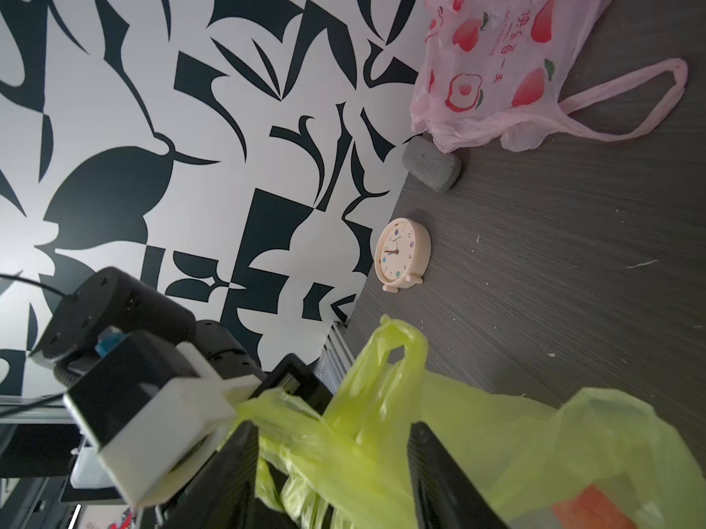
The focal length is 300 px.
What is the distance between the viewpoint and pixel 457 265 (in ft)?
1.557

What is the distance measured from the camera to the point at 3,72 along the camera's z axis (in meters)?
0.407

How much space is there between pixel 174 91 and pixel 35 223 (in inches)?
12.35

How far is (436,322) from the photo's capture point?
490 mm

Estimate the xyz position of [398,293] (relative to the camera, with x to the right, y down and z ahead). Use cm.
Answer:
(8.7, 5.4, 58.9)

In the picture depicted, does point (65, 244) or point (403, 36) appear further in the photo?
point (403, 36)

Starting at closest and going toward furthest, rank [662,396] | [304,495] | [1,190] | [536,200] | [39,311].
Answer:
1. [304,495]
2. [662,396]
3. [536,200]
4. [1,190]
5. [39,311]

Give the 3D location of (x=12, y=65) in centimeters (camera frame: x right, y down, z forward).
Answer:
(-49.2, -26.9, 40.8)

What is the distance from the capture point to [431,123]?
1.637 feet

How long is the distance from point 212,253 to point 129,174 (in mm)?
190

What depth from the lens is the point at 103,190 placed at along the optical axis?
50.1 centimetres

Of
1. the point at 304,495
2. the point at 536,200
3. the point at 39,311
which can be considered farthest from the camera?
the point at 39,311

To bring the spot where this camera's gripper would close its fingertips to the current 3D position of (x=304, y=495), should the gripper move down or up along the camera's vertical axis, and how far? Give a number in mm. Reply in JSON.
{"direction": "down", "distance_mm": 44}

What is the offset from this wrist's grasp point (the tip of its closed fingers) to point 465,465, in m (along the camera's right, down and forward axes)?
(0.064, 0.050, 0.068)

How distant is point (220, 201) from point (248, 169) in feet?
0.265

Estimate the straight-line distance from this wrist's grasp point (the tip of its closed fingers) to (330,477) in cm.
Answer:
3.3

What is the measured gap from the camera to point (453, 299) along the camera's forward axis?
1.534 feet

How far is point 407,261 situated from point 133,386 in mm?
476

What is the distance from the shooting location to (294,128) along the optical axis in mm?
587

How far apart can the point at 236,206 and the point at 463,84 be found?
1.502 ft

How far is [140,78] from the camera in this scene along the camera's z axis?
1.541 ft

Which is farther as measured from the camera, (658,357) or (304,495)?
(658,357)

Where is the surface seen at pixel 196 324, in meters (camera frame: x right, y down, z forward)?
(-0.123, 0.044, 0.227)

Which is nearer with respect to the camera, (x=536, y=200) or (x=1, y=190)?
(x=536, y=200)

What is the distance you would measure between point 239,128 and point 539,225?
0.514m

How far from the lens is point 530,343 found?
1.172ft

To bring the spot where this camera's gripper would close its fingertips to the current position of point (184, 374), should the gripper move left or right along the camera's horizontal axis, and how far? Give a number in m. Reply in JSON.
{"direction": "left", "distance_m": 0.058}
